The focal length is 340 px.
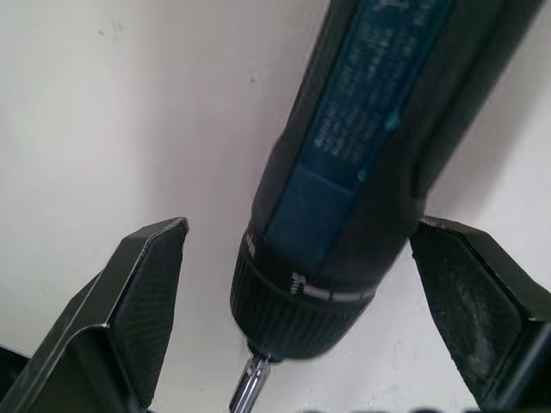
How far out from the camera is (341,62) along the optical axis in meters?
0.068

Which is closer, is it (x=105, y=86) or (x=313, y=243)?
(x=313, y=243)

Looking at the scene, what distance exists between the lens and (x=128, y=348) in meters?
0.063

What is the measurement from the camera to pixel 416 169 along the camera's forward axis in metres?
0.074

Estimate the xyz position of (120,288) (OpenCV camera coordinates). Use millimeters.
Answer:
(-30, 16, 64)

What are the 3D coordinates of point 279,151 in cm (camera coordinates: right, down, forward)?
(0.1, -1.3, 8.2)

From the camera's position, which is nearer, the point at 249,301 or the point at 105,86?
the point at 249,301

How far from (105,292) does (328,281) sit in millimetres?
49

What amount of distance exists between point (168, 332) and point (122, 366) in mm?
30

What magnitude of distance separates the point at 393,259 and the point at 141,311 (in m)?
0.060

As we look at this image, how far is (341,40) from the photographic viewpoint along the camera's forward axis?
2.65 inches

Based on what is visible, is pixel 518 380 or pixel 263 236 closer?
pixel 518 380

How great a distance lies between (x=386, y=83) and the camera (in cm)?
6.6

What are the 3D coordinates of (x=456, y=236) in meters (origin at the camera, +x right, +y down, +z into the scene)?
(0.041, 0.007, 0.076)

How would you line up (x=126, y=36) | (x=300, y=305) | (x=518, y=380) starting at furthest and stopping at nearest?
(x=126, y=36), (x=300, y=305), (x=518, y=380)

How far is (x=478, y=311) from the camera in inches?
2.70

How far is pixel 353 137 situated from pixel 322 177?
1.1cm

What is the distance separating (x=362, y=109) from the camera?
0.067 m

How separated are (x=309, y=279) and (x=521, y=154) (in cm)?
7.1

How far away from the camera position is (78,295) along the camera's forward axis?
6.4cm

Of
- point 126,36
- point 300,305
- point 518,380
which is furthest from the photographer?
point 126,36

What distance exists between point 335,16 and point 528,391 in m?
0.080

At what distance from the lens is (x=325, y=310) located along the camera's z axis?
3.39 inches
